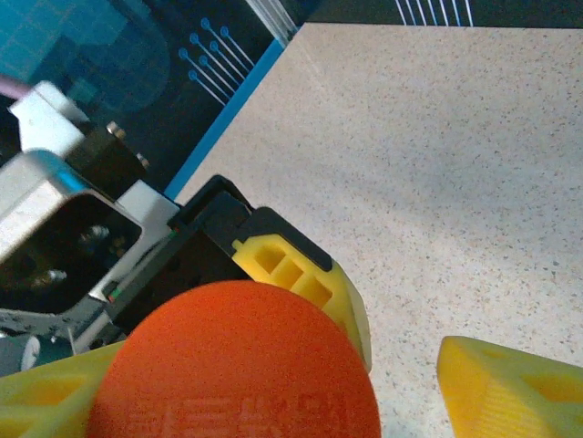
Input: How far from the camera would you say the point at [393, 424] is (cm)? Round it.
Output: Estimated at 33 cm.
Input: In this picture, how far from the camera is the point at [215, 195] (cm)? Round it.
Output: Close to 16 cm.
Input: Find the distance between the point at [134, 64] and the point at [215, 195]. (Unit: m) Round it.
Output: approx 0.62 m
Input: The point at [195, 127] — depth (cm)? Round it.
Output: About 77 cm.
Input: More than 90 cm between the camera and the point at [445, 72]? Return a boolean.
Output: false
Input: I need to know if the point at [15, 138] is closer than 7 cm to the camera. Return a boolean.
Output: false
